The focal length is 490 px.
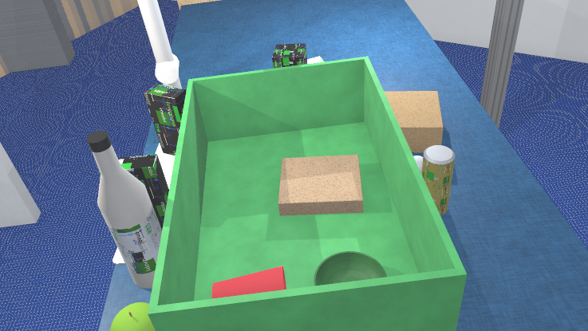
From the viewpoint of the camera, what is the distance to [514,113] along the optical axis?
100.60 inches

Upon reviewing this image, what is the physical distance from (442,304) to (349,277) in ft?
0.663

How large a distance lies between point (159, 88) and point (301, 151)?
34.2 cm

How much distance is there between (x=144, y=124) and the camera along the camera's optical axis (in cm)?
280.8

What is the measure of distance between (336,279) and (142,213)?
1.098 ft

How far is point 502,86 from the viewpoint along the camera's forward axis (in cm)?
216.7

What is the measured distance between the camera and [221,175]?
1069mm

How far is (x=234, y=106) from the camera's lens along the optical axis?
1117 millimetres

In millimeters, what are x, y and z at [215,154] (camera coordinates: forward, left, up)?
(1131, 184, 26)

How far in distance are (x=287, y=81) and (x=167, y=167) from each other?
33.6cm

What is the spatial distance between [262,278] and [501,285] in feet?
1.263

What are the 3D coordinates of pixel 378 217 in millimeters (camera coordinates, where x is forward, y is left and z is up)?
(931, -159, -98)

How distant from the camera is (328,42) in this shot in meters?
1.534

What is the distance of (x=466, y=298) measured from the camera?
78.4 cm

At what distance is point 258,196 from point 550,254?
53.8 cm

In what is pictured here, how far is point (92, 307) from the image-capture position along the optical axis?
6.078 ft

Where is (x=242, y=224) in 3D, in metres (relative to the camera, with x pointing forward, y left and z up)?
(0.949, 0.099, -0.114)

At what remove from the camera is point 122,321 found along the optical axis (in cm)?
72.1
